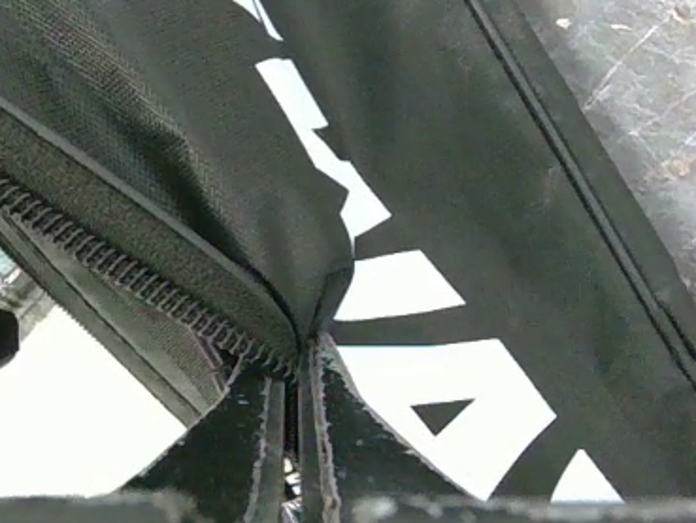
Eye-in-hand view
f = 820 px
what is distance between the racket bag at (72, 84) and the spot at (238, 248)

3.9 centimetres

Work out how far the spot at (342, 425) is from the camera's viewpoint.

9.8 centimetres

Could you estimate how far the racket bag at (72, 84) is from the camera?

13.1 centimetres

Is the spot at (580, 104) nearer to the camera than the spot at (497, 484), or the other way round?

the spot at (497, 484)

Checking: how far is the spot at (161, 278) from the spot at (198, 267)?

0.6 centimetres

Which sits further from the lens, the spot at (161, 278) or the spot at (593, 433)?

the spot at (593, 433)

Find the distance between the spot at (198, 267) and the camera.

12.3 centimetres

Tell me how far it is between the spot at (580, 104) and the spot at (497, 484).

9.3 centimetres

